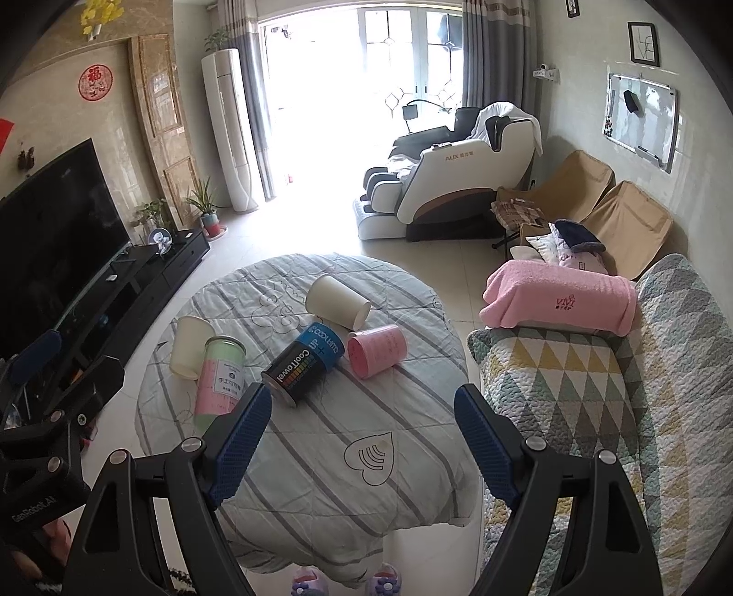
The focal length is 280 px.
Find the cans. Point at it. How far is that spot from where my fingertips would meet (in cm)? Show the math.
Where the fingertips would meet: pixel (363, 392), depth ≈ 12.9 cm
Cans: pixel (303, 362), depth ≈ 35.2 cm
Ahead = object depth − fingertip depth = 35.2 − 12.9 = 22.3 cm
Right of the fingertips ≈ -7.6 cm
Down from the fingertips ≈ 2.5 cm
Total distance = √(ahead² + right² + down²) = √(22.3² + (-7.6)² + 2.5²) = 23.7 cm
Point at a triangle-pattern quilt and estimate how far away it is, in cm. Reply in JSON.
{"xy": [596, 390], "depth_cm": 66.5}
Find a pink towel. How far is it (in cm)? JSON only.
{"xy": [559, 303], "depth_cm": 76.1}
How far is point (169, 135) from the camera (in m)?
1.55
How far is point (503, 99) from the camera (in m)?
1.68
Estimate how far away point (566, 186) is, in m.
1.36
